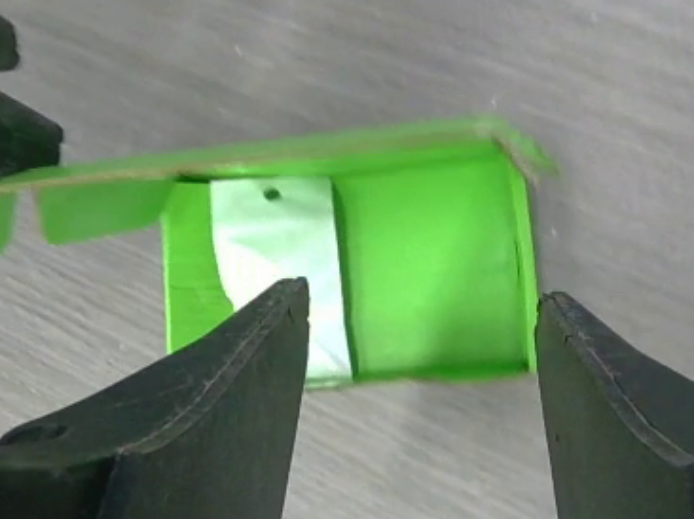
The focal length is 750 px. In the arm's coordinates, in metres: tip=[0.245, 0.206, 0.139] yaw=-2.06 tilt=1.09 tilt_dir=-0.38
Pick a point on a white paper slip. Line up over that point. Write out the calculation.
White paper slip: at (272, 224)
Spot straight below the gripper: (491, 330)
Gap right in the picture ≈ -0.077 m
Gap up in the picture ≈ 0.037 m
Picture right, in the arm's axes = (cos(yaw), sin(yaw)) = (cos(-2.06), sin(-2.06)) = (-0.470, -0.883)
Picture up, in the arm's axes = (-sin(yaw), cos(yaw)) = (0.883, -0.470)
Move = gap right × picture right + gap up × picture up = -0.077 × (-0.470, -0.883) + 0.037 × (0.883, -0.470) = (0.069, 0.051) m
New position = tip + move = (0.245, 0.206) + (0.069, 0.051) = (0.314, 0.257) m
Length of the move = √(0.069² + 0.051²) = 0.086 m
Already lined up (within 0.02 m)? 0.086 ≥ 0.02, so no
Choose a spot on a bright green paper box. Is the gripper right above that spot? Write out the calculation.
Bright green paper box: at (433, 213)
Spot straight below the gripper: (491, 330)
Gap right in the picture ≈ -0.021 m
Gap up in the picture ≈ 0.042 m
Picture right, in the arm's axes = (cos(yaw), sin(yaw)) = (cos(-2.06), sin(-2.06)) = (-0.470, -0.883)
Picture up, in the arm's axes = (-sin(yaw), cos(yaw)) = (0.883, -0.470)
Move = gap right × picture right + gap up × picture up = -0.021 × (-0.470, -0.883) + 0.042 × (0.883, -0.470) = (0.047, -0.001) m
New position = tip + move = (0.245, 0.206) + (0.047, -0.001) = (0.292, 0.205) m
Length of the move = √(0.047² + (-0.001)²) = 0.047 m
Lined up (within 0.02 m)? 0.047 ≥ 0.02, so no
